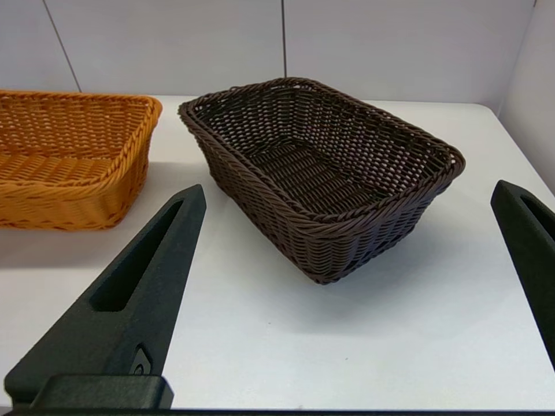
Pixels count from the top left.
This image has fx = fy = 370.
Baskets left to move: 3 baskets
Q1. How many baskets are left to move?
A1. There are 3 baskets left to move.

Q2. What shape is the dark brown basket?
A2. It is rectangular with rounded corners and sloping sides.

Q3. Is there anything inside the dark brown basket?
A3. No, it's empty.

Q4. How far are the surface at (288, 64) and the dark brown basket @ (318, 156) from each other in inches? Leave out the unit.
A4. 8.9

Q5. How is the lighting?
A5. Bright, with soft shadows.

